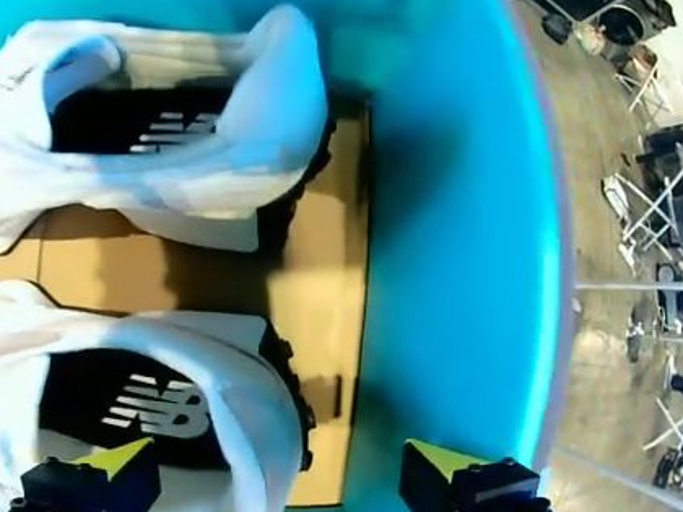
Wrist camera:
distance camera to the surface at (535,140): 9 cm
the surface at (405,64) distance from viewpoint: 18 cm
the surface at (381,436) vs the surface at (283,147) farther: the surface at (381,436)
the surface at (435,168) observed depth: 15 cm
